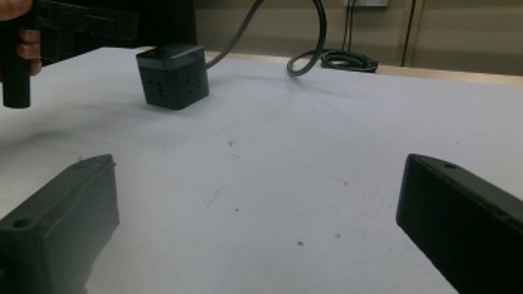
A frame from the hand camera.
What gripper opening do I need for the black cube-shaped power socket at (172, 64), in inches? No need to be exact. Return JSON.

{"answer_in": 3}

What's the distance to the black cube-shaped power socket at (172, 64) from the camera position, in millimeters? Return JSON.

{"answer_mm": 331}

